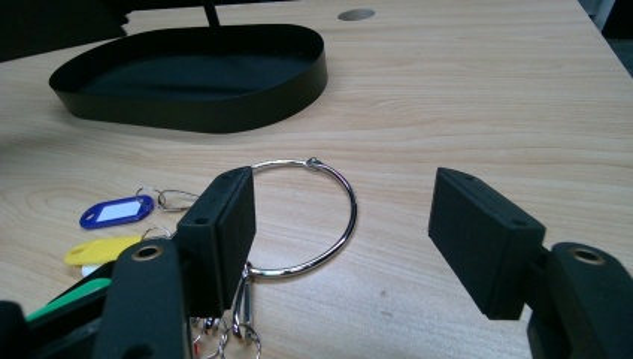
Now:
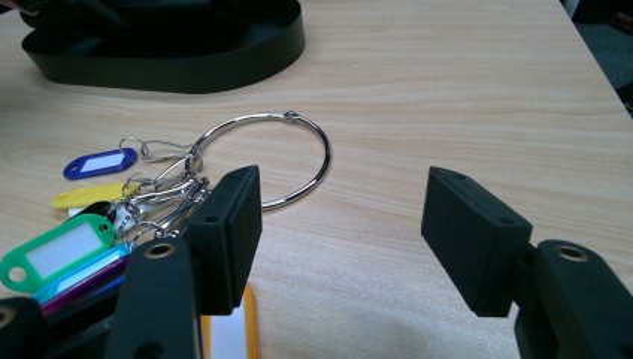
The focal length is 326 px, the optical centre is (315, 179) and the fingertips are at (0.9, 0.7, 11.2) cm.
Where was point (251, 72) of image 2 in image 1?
[272, 111]
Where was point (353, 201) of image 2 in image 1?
[382, 269]
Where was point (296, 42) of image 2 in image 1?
[318, 79]
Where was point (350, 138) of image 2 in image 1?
[377, 190]
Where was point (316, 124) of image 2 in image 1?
[340, 172]
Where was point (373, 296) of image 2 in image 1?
out of view
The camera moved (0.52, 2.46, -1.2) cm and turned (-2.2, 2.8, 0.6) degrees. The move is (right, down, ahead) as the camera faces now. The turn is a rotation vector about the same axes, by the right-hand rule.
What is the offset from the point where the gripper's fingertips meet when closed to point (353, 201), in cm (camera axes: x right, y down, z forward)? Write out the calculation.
Match in image 1: (382, 269)
Lens distortion: small
Corrected for the turn = (382, 269) rotated by (2.2, -2.8, -0.6) degrees = (366, 254)
Shift in y = 254 − 201 = 53 px
Pixels from centre = 254 − 179 = 75 px
Depth = (focal length × move down − pixels from centre × move ahead) ÷ shift = (326 × 2.46 − 75 × (-1.2)) ÷ 53 = (801.96 − (-90)) ÷ 53 = 891.96 ÷ 53 = 16.8 cm
Right of the camera = (x − centre x) × depth ÷ focal length = (353 − 315) × 16.8 ÷ 326 = 2.0 cm
Down from the camera = (y − centre y) × depth ÷ focal length = (201 − 179) × 16.8 ÷ 326 = 1.1 cm
Offset = (right, down, depth) − fingertips = (2.0, 1.1, 16.8) − (0.9, 0.7, 11.2) = (1.1, 0.4, 5.6) cm
Is that point where the fingertips would close? no
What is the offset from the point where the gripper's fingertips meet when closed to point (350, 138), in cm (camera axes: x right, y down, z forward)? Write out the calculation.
Match in image 1: (377, 190)
Lens distortion: small
Corrected for the turn = (377, 190) rotated by (2.2, -2.8, -0.6) degrees = (361, 177)
Shift in y = 177 − 138 = 39 px
Pixels from centre = 177 − 179 = -2 px
Depth = (focal length × move down − pixels from centre × move ahead) ÷ shift = (326 × 2.46 − (-2) × (-1.2)) ÷ 39 = (801.96 − 2.4) ÷ 39 = 799.56 ÷ 39 = 20.5 cm
Right of the camera = (x − centre x) × depth ÷ focal length = (350 − 315) × 20.5 ÷ 326 = 2.2 cm
Down from the camera = (y − centre y) × depth ÷ focal length = (138 − 179) × 20.5 ÷ 326 = -2.6 cm
Offset = (right, down, depth) − fingertips = (2.2, -2.6, 20.5) − (0.9, 0.7, 11.2) = (1.3, -3.3, 9.3) cm
Is that point where the fingertips would close? no
